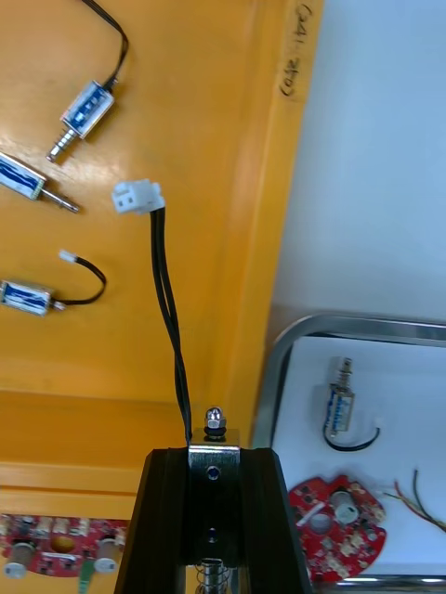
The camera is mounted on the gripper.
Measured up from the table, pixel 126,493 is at 6.4 cm.
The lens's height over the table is 24.5 cm.
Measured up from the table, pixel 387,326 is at 3.0 cm.
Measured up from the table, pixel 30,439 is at 4.6 cm.
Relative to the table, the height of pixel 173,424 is 2.1 cm.
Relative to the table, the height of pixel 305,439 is 0.0 cm.
